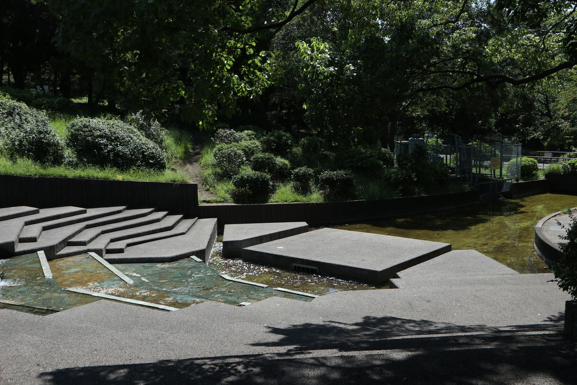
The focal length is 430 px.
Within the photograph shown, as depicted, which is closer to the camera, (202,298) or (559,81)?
(202,298)

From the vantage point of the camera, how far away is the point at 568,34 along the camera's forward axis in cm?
676

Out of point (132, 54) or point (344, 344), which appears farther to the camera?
point (132, 54)

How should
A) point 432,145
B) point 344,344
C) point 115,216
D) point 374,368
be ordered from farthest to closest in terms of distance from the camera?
point 432,145
point 115,216
point 344,344
point 374,368

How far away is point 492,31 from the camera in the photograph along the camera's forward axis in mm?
20532

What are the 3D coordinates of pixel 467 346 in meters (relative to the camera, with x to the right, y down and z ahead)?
(1.47, 1.26, 3.46)

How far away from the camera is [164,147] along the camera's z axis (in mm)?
15858

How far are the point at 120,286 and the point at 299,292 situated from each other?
2.86 meters

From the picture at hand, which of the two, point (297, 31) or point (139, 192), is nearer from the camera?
point (139, 192)

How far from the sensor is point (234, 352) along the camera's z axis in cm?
372

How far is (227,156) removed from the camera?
15048 millimetres

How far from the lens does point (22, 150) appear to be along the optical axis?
1197 centimetres

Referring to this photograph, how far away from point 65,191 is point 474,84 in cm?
1029

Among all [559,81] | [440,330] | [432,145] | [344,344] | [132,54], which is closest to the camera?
[344,344]

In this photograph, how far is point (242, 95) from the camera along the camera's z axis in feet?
22.9

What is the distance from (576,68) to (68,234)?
1595 cm

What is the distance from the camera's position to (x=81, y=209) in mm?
10798

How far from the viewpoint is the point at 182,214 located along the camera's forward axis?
40.1ft

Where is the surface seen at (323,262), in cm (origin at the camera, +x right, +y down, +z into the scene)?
(68, 137, 830)

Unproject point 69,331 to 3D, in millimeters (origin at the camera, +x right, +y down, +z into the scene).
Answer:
(-2155, 1372, 4253)

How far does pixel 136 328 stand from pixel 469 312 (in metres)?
4.09

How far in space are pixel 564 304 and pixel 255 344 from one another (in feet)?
14.6

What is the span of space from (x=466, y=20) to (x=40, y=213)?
2017 centimetres
